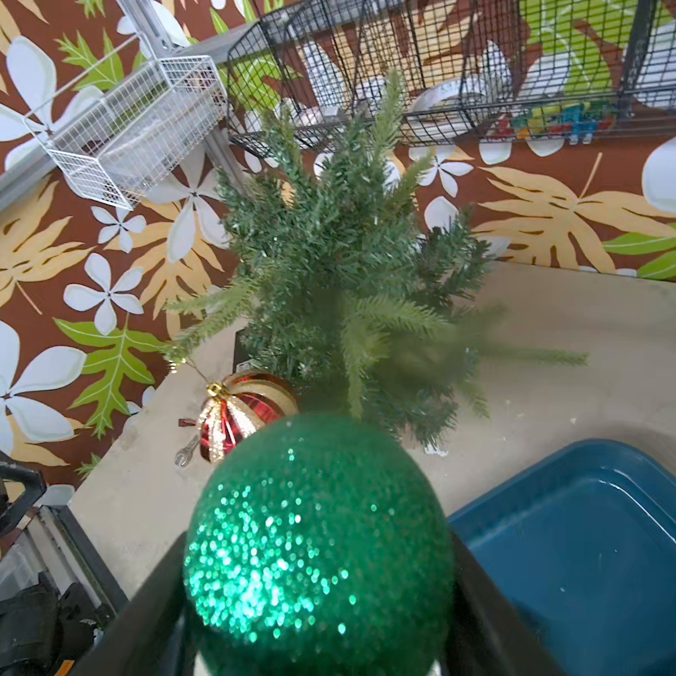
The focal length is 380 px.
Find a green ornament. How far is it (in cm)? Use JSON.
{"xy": [319, 550], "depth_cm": 6.3}
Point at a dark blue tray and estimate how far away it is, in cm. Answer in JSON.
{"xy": [634, 583], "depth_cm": 34.9}
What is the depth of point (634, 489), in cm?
38.1
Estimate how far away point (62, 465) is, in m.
0.742
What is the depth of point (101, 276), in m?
0.722
